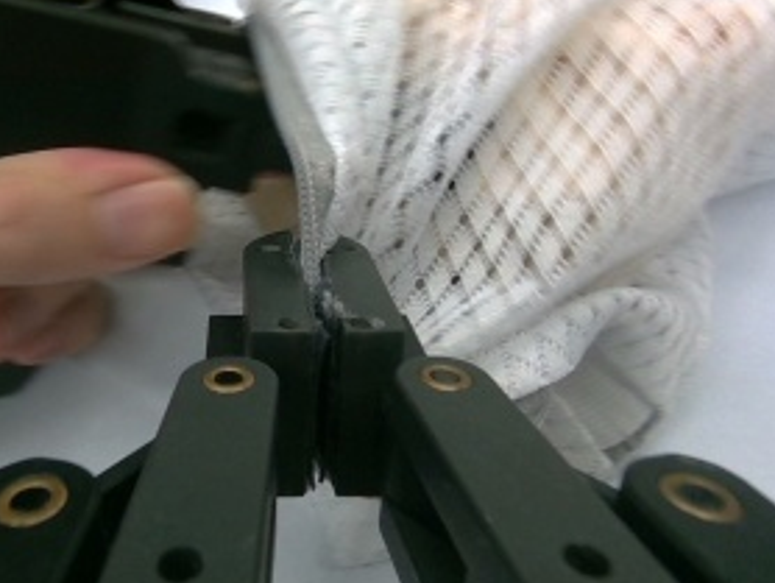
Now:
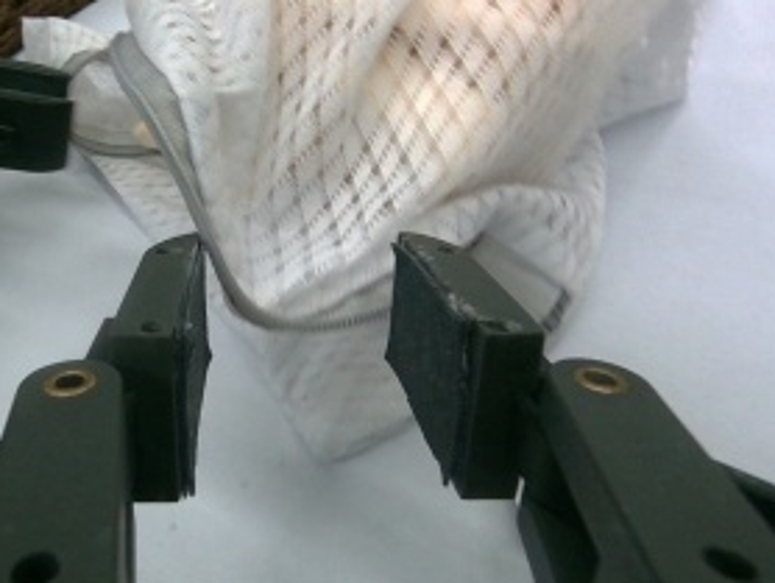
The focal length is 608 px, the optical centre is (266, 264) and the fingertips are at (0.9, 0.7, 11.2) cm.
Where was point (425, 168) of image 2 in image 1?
[539, 246]
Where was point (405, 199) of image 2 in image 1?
[522, 286]
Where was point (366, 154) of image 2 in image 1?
[465, 228]
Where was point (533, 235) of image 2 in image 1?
[640, 348]
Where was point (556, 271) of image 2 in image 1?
[653, 390]
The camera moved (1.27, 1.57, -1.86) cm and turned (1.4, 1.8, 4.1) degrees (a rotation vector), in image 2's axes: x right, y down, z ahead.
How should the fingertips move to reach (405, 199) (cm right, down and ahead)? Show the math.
Match in image 1: (522, 286)
Lens distortion: small
With the camera's turn undone = (522, 286) rotated by (-1.4, -1.8, -4.1) degrees = (501, 283)
Disparity in x = 501 - 405 = 96 px
Pixels from centre = 501 - 266 = 235 px
Depth = (focal length * move right - pixels from centre * move ahead) / disparity = (608 * 1.27 - 235 * (-1.86)) / 96 = (772.16 - (-437.1)) / 96 = 1209.26 / 96 = 12.6 cm
Right of the camera = (x - centre x) * depth / focal length = (405 - 266) * 12.6 / 608 = 2.9 cm
Down from the camera = (y - centre y) * depth / focal length = (199 - 264) * 12.6 / 608 = -1.3 cm
From the fingertips = (right, down, depth) - fingertips = (2.9, -1.3, 12.6) - (0.9, 0.7, 11.2) = (2.0, -2.0, 1.4) cm
Would the fingertips close on that exact spot? no
